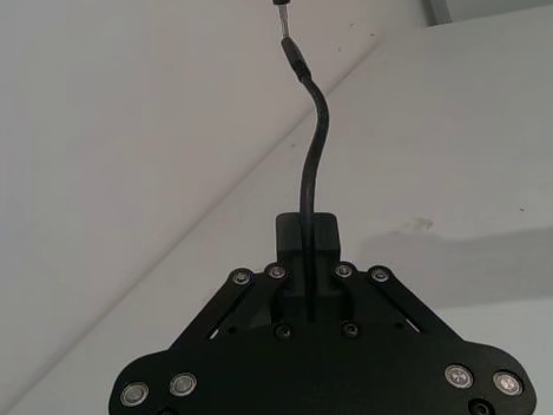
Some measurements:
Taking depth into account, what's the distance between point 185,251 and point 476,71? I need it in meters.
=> Straight line: 0.562 m.
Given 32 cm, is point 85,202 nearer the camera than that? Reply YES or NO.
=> NO
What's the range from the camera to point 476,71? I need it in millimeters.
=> Somewhere near 758 mm.
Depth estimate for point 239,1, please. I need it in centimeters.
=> 65.4 cm.
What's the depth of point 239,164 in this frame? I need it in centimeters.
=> Point 239,164 sits about 66.9 cm away.
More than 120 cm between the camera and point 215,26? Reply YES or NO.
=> NO
